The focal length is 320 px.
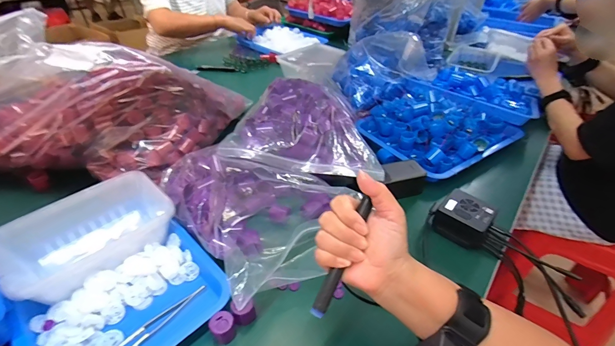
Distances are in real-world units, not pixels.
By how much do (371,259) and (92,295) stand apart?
36.5cm

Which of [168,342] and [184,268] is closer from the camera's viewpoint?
[168,342]

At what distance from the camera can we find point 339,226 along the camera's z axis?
314mm

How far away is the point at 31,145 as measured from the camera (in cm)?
59.9

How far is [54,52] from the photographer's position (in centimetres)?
60.3

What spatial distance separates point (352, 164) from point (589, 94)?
1039 mm

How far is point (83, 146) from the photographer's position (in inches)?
22.80

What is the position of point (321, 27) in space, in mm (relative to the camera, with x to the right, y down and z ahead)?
(61, -639, 1404)

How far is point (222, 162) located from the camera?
537 mm

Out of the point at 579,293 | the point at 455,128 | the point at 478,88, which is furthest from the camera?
the point at 579,293

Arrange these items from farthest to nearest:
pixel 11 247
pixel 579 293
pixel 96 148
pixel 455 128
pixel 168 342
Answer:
pixel 579 293 > pixel 455 128 > pixel 96 148 > pixel 11 247 > pixel 168 342

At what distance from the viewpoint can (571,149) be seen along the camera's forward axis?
2.718 feet

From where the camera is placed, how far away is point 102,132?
22.45 inches

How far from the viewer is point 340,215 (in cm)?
32.0

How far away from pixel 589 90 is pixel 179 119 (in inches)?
50.27

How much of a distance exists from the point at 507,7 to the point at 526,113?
1.35 metres

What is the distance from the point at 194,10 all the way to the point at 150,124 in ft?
3.29

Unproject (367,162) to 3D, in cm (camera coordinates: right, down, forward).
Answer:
(10.7, -1.9, 56.9)

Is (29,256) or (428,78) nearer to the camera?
(29,256)

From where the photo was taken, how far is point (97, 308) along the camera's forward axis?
1.346 ft

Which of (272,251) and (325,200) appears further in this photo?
(325,200)

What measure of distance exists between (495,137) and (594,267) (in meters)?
0.57

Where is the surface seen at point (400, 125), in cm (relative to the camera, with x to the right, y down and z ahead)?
(21.3, -10.8, 72.8)
